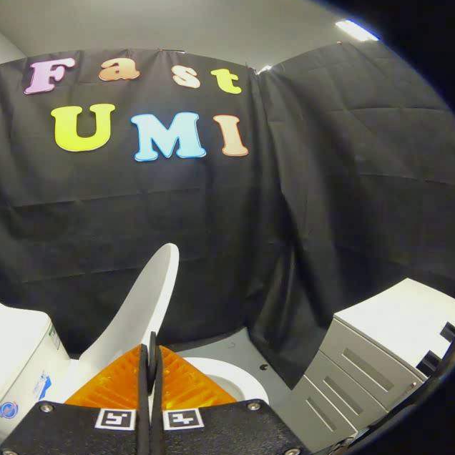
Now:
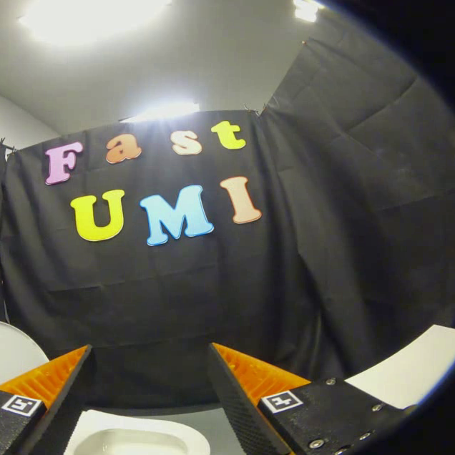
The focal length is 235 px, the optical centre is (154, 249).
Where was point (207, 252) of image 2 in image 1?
[196, 176]
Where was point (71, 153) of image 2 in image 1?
[60, 67]
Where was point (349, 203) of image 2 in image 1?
[338, 162]
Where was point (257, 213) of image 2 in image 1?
[245, 150]
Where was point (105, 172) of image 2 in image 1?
[96, 87]
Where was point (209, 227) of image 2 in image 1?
[202, 152]
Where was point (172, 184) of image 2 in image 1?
[167, 108]
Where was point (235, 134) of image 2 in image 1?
[233, 82]
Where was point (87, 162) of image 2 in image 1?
[77, 77]
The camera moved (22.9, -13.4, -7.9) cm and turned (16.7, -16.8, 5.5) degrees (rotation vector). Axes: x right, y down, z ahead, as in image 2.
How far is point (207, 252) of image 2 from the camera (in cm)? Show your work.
Same point in image 1: (196, 176)
Lens distortion: too large to triangulate
Estimated depth ≈ 116.1 cm
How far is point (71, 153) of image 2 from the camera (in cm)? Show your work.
Same point in image 1: (60, 67)
Lens distortion: too large to triangulate
Estimated depth ≈ 141.4 cm
